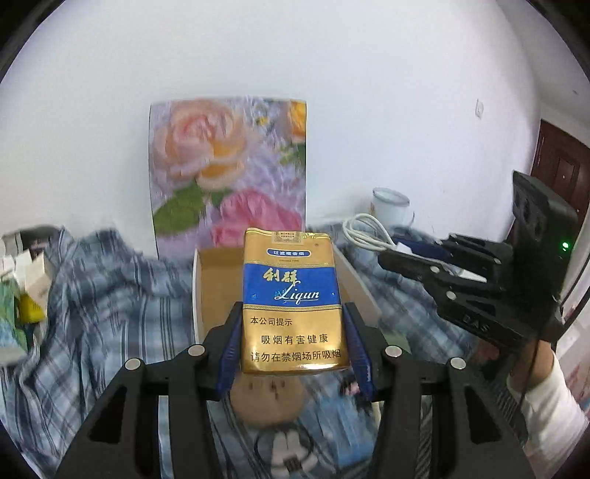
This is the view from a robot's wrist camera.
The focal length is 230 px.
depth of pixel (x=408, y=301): 352 mm
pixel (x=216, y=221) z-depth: 397 mm
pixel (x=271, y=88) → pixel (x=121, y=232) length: 449 mm
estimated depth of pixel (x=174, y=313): 293 mm
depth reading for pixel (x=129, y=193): 367 mm
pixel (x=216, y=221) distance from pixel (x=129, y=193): 209 mm
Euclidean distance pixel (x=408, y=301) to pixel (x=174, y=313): 380 mm
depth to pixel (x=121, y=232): 397 mm
